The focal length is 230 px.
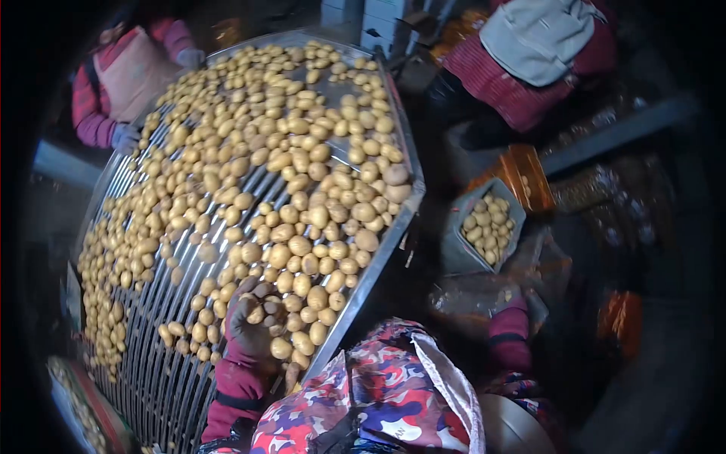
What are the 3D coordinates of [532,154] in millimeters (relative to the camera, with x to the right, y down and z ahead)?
(691, -440, 808)

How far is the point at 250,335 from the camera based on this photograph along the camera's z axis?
0.351 m

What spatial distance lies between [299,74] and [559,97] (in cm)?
92.6

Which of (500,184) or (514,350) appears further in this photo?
(500,184)

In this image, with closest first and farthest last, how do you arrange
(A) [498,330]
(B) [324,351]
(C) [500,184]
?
(B) [324,351], (A) [498,330], (C) [500,184]

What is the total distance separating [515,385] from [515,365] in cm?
13.7

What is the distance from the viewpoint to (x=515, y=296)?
563 millimetres

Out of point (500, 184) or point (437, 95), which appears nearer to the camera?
point (500, 184)

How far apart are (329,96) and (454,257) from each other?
26.50 inches

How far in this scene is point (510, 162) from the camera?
0.769 meters

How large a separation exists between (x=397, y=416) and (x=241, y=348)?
312 mm

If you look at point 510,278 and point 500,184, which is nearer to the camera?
point 500,184

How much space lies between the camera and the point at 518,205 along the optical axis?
28.09 inches

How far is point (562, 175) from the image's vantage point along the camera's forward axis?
1.278 metres

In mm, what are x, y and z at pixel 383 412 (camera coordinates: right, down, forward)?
(4, 131, 159)

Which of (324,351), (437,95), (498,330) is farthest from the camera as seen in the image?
(437,95)

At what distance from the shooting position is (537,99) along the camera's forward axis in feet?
1.857

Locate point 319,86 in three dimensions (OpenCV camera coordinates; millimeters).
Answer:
(-172, -488, 542)

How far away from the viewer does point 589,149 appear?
87.6 centimetres

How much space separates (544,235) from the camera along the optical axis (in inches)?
30.00

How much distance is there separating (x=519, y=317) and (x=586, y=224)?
4.600ft

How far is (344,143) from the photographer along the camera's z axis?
0.528m

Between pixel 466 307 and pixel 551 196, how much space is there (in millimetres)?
627
